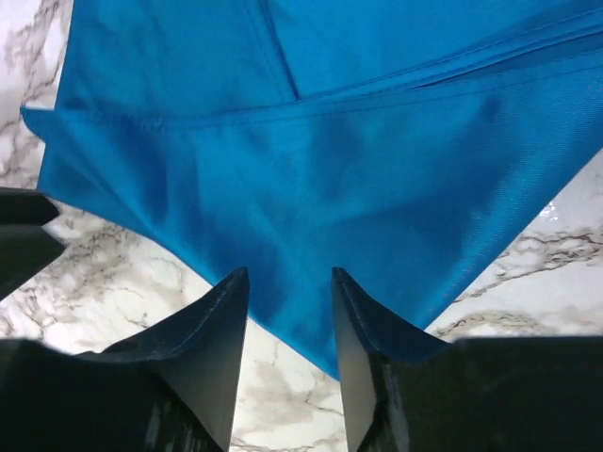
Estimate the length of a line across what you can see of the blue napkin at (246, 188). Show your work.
Actual size ≈ 26.3 cm
Edge pixels: (39, 188), (561, 188)
Apparent size = 561 - 39 = 522 px
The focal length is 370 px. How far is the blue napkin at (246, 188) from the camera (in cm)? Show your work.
Depth = focal length × actual size / apparent size = 370 × 26.3 / 522 = 18.6 cm
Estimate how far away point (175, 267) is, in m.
0.23
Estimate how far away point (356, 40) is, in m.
0.16
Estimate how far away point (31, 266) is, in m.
0.13
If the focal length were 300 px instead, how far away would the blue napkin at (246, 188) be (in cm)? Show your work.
Depth = focal length × actual size / apparent size = 300 × 26.3 / 522 = 15.1 cm
